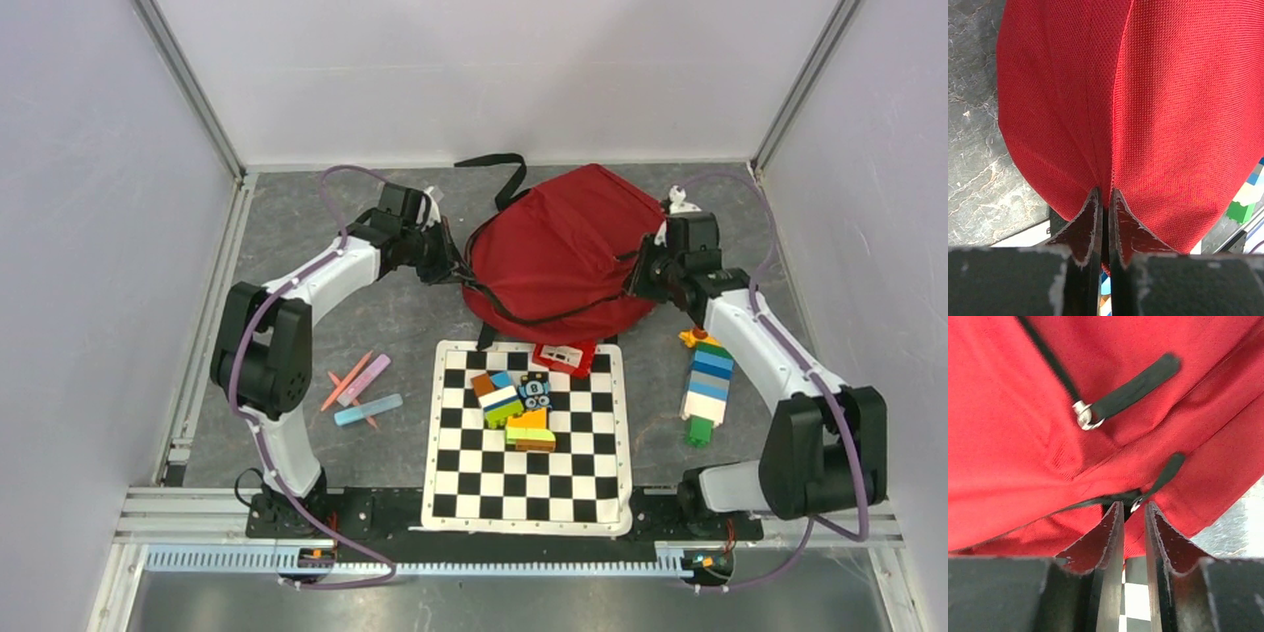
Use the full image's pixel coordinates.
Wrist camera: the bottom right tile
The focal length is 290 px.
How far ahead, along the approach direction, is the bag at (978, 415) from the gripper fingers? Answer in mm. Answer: Something like 68 mm.
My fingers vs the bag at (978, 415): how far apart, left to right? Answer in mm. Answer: My estimate is 104 mm to the left.
